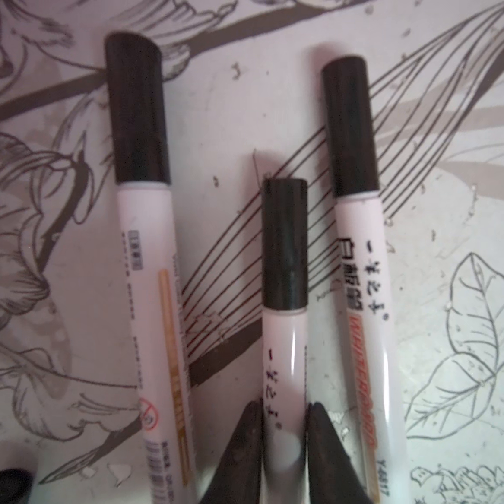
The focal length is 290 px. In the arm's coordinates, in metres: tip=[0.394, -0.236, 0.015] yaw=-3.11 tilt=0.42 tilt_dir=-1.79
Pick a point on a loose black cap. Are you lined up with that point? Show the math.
Loose black cap: at (1, 491)
Spot straight below the gripper: (282, 421)
Error right in the picture: about -0.081 m
Error up in the picture: about -0.012 m
Picture right, in the arm's axes = (cos(yaw), sin(yaw)) = (cos(-3.11), sin(-3.11)) = (-1.000, -0.032)
Picture up, in the arm's axes = (-sin(yaw), cos(yaw)) = (0.032, -1.000)
Move = error right * picture right + error up * picture up = -0.081 * (-1.000, -0.032) + (-0.012) * (0.032, -1.000) = (0.081, 0.015) m
New position = tip + move = (0.394, -0.236) + (0.081, 0.015) = (0.475, -0.221) m
Distance to move = sqrt(0.081^2 + 0.015^2) = 0.082 m
Lined up (within 0.02 m)? 0.082 >= 0.02, so no
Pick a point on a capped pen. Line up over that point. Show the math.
Capped pen: at (284, 350)
Spot straight below the gripper: (282, 421)
Error right in the picture: about 0.000 m
Error up in the picture: about 0.026 m
Picture right, in the arm's axes = (cos(yaw), sin(yaw)) = (cos(-3.11), sin(-3.11)) = (-1.000, -0.032)
Picture up, in the arm's axes = (-sin(yaw), cos(yaw)) = (0.032, -1.000)
Move = error right * picture right + error up * picture up = 0.000 * (-1.000, -0.032) + 0.026 * (0.032, -1.000) = (0.001, -0.026) m
New position = tip + move = (0.394, -0.236) + (0.001, -0.026) = (0.395, -0.262) m
Distance to move = sqrt(0.001^2 + (-0.026)^2) = 0.026 m
Lined up before moving (within 0.02 m)? 0.026 >= 0.02, so no
